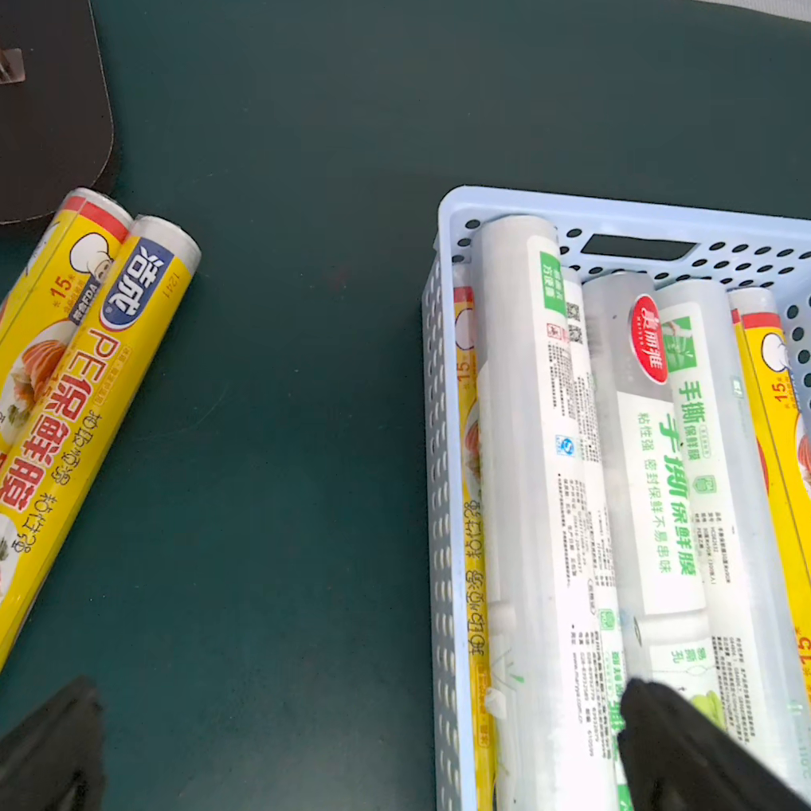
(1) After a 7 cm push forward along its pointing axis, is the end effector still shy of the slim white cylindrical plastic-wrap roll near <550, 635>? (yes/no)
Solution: yes
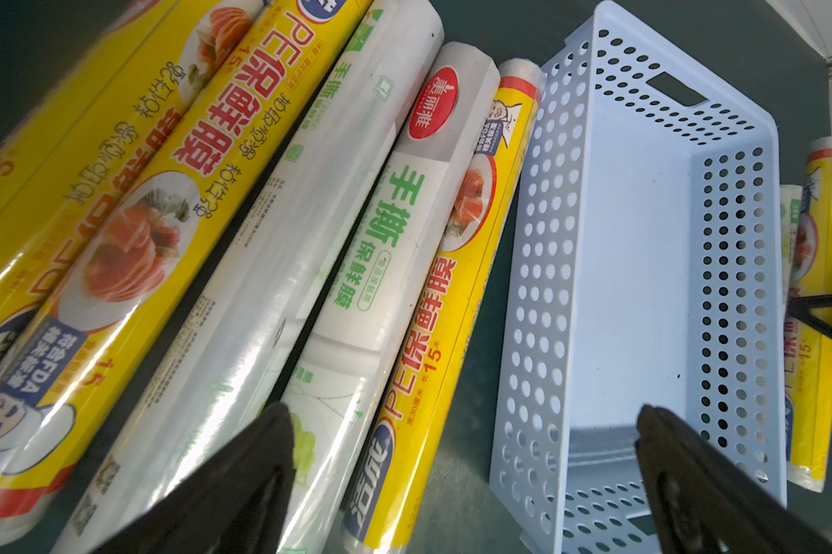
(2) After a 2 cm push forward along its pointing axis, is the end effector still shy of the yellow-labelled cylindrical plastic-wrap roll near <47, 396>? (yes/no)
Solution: yes
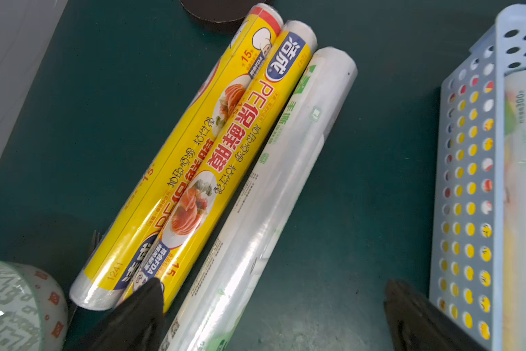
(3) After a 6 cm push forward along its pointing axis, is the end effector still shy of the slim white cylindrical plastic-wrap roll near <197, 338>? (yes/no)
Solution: no
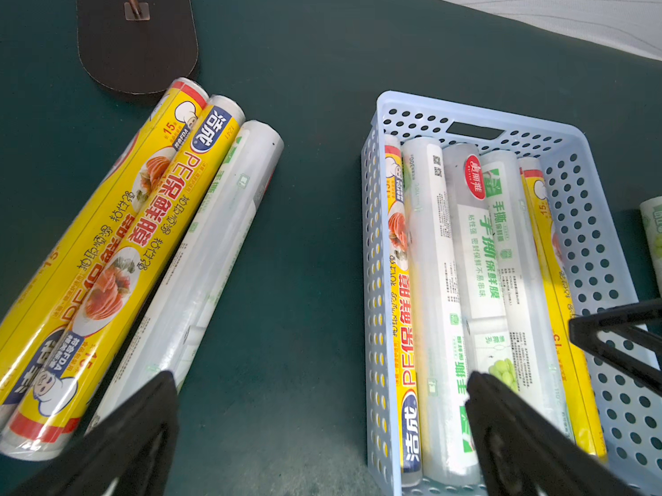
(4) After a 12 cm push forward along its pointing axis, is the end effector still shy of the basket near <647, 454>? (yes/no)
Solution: no
